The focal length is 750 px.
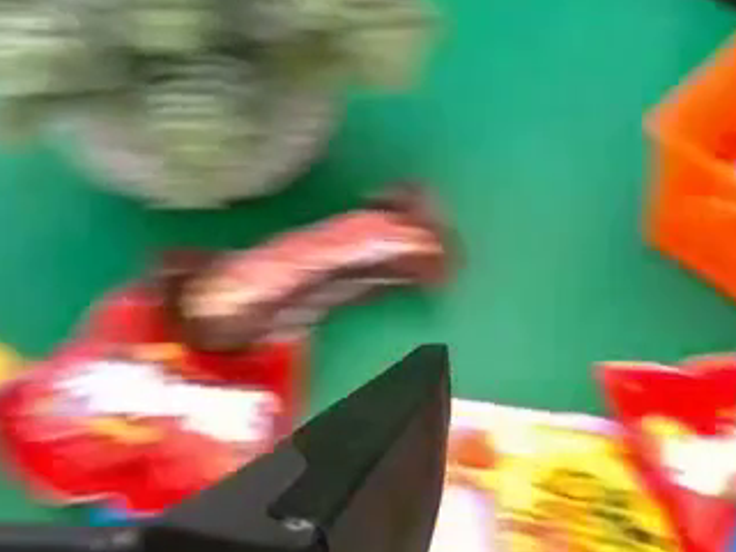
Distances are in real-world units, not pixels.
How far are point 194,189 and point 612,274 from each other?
0.504 feet

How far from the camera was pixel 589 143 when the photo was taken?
1.043ft

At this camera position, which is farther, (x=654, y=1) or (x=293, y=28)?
(x=654, y=1)

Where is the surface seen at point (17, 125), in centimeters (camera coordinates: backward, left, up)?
(-21.2, 9.0, 4.0)

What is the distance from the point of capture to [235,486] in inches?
2.68

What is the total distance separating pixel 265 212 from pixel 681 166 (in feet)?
0.486

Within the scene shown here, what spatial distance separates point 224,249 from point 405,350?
0.072 m

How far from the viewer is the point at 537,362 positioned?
246mm

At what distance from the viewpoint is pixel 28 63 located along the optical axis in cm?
16.9

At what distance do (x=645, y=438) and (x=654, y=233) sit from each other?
0.088m

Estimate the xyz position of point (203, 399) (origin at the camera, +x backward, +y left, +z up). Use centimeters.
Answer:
(-21.0, 4.2, -3.3)

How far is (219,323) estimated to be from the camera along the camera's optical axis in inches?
9.07

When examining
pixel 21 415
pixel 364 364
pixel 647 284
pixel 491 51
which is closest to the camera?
pixel 21 415

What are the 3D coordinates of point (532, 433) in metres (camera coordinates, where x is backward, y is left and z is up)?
(-0.224, -0.051, -0.048)

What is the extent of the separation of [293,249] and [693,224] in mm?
140

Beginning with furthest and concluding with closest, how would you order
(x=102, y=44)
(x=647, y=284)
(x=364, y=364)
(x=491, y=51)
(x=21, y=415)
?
(x=491, y=51) > (x=647, y=284) > (x=364, y=364) > (x=21, y=415) > (x=102, y=44)

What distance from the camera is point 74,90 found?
0.587ft

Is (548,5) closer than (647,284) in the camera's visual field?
No

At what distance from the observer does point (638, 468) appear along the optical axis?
21.7cm

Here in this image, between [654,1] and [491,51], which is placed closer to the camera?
[491,51]

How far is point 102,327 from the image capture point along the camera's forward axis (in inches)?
9.28

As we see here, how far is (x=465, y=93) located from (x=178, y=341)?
0.575 feet

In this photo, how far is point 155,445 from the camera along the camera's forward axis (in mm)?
203
